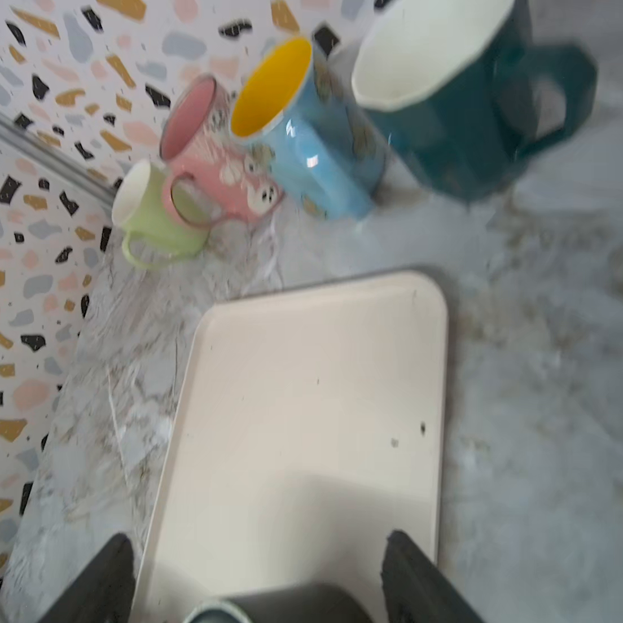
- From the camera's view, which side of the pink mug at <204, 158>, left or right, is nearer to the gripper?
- Right
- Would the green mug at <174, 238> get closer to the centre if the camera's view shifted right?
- No
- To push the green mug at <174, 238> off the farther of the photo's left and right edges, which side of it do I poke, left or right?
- Left
